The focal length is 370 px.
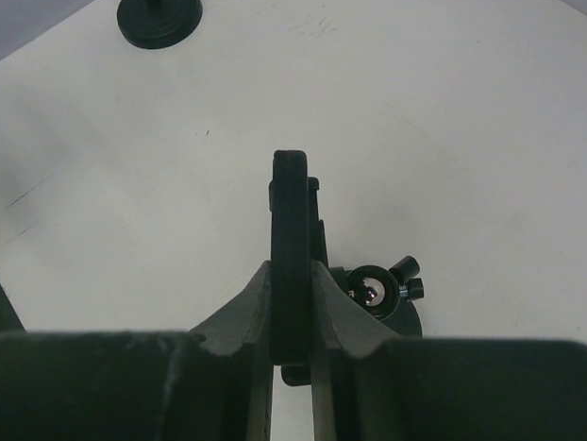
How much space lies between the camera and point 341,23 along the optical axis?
0.467 metres

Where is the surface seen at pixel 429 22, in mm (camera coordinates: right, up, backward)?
(169, 246, -455)

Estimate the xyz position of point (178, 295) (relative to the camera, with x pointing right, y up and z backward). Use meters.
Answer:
(-0.114, -0.074, -0.365)

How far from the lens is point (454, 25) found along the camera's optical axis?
450 millimetres

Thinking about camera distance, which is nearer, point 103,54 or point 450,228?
point 450,228

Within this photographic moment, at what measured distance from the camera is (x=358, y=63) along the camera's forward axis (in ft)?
1.451

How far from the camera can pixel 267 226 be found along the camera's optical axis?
381 millimetres

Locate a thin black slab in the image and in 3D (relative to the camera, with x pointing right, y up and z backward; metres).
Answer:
(291, 212), at (-0.001, 0.003, -0.122)

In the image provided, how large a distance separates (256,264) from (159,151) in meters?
0.180

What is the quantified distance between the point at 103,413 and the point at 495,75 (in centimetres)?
49.7

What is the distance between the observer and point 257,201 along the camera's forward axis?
1.284 ft

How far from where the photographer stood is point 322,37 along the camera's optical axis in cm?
46.1

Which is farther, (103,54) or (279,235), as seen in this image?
(103,54)

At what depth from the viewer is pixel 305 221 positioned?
121mm

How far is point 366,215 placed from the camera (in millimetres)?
375

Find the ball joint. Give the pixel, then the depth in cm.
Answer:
(377, 295), 16.9 cm

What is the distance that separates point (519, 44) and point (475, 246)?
262 millimetres

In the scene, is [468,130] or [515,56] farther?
[515,56]

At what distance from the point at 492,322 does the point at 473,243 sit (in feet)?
0.248
